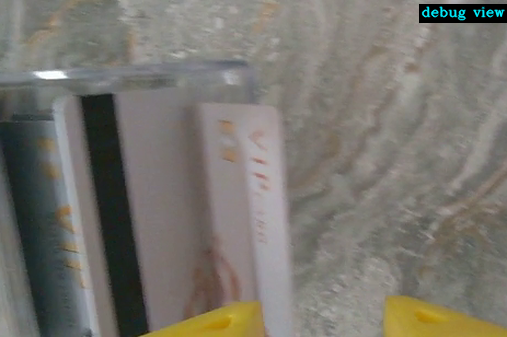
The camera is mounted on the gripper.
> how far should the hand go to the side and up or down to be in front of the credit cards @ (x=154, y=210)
4.7 cm to the left; 0.7 cm up.
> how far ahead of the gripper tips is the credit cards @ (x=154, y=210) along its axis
3.3 cm.
